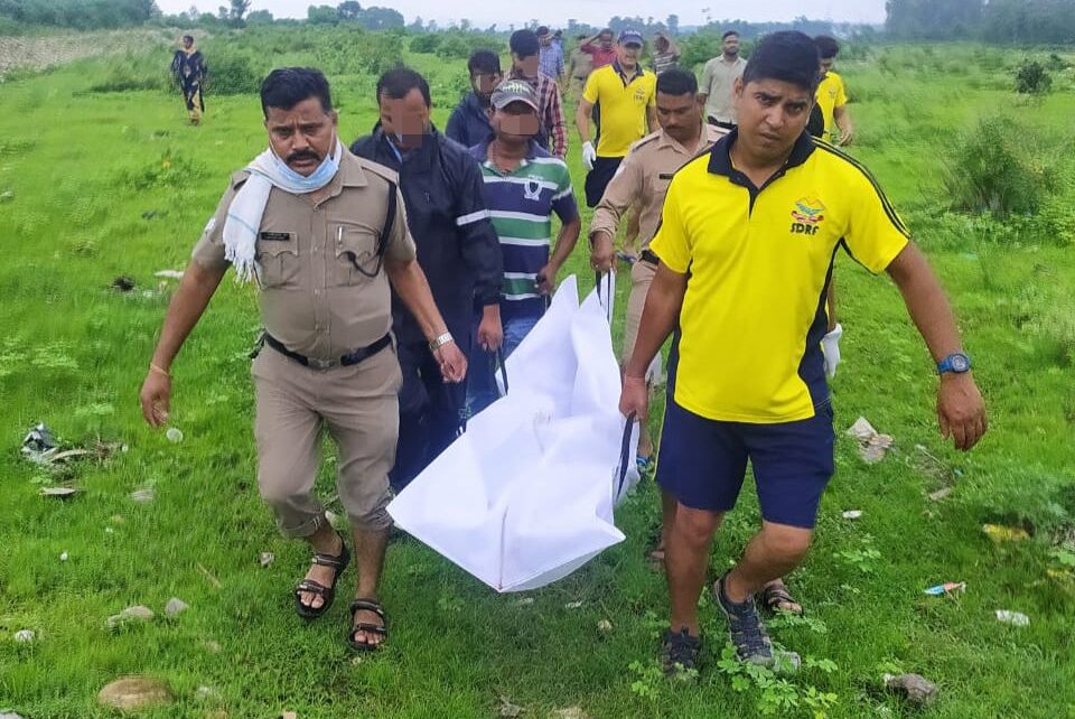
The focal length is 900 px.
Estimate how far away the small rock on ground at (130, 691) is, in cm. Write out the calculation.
Endpoints: (98, 693), (171, 693)
True size ≈ 24.6 cm
Apparent size = 171 - 98 = 73 px
Distance = focal length * true size / apparent size = 900 * 24.6 / 73 = 303.3 cm
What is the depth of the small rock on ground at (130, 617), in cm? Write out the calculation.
Endpoints: (106, 621), (153, 611)
True size ≈ 18.3 cm
Apparent size = sqrt((153 - 106)^2 + (621 - 611)^2) = 48 px
Distance = focal length * true size / apparent size = 900 * 18.3 / 48 = 343.1 cm
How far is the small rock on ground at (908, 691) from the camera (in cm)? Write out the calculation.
Endpoints: (890, 675), (934, 700)
True size ≈ 17.2 cm
Apparent size = sqrt((934 - 890)^2 + (700 - 675)^2) = 51 px
Distance = focal length * true size / apparent size = 900 * 17.2 / 51 = 303.5 cm
